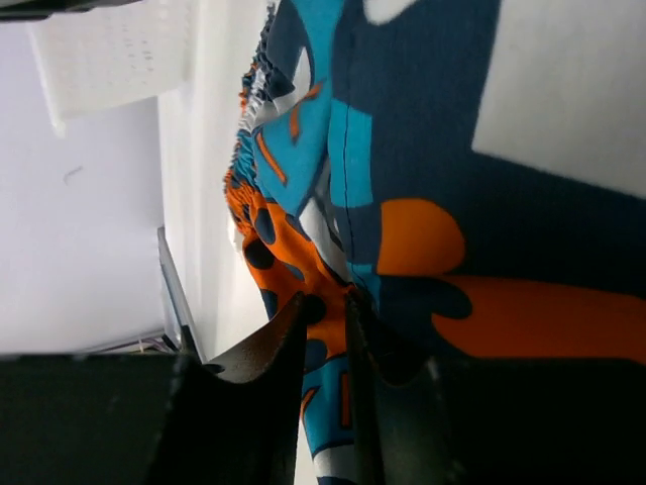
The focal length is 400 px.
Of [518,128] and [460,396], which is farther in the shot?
[518,128]

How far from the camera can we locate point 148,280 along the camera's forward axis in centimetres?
80.3

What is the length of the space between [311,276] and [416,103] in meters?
0.073

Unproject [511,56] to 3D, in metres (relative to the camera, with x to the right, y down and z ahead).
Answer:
(0.048, -0.044, 0.086)

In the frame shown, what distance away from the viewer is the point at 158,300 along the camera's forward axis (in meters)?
0.854

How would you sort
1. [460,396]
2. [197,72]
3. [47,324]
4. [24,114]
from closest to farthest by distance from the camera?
[460,396] → [197,72] → [24,114] → [47,324]

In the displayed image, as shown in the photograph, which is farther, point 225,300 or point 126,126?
point 126,126

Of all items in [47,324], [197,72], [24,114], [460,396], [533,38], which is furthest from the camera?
[47,324]

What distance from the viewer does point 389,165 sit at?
0.115 meters

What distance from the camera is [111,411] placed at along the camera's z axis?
37 millimetres

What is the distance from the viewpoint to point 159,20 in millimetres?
312

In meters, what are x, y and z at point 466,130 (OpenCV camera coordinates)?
(0.043, -0.030, 0.099)

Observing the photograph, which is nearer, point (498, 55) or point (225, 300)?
point (498, 55)

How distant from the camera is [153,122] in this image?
60.0cm

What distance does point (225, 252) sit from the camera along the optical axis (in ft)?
1.197

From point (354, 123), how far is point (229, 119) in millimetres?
208

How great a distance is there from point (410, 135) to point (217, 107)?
9.94 inches

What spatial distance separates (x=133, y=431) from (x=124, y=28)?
352 millimetres

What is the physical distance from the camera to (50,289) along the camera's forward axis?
0.711m

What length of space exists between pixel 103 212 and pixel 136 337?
1.141 ft

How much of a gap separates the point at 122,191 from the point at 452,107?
0.650 metres

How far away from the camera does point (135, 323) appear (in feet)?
2.852

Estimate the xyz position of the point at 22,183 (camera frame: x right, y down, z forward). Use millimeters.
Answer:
(-402, -92, 573)
